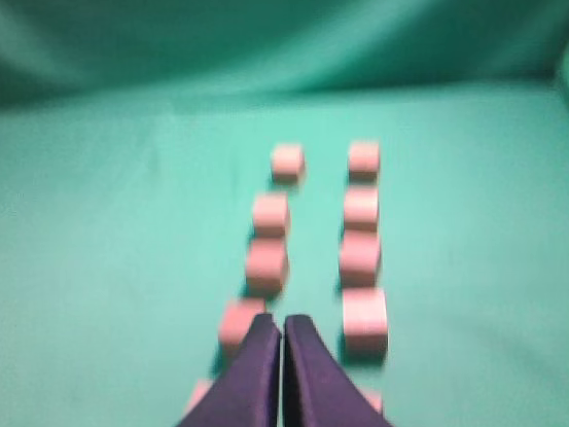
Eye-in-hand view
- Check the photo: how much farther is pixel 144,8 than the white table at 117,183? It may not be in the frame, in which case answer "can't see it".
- can't see it
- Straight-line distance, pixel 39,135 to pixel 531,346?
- 0.625 m
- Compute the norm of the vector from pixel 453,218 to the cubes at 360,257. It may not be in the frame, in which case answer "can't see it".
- 0.110 m
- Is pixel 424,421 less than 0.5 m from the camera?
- Yes
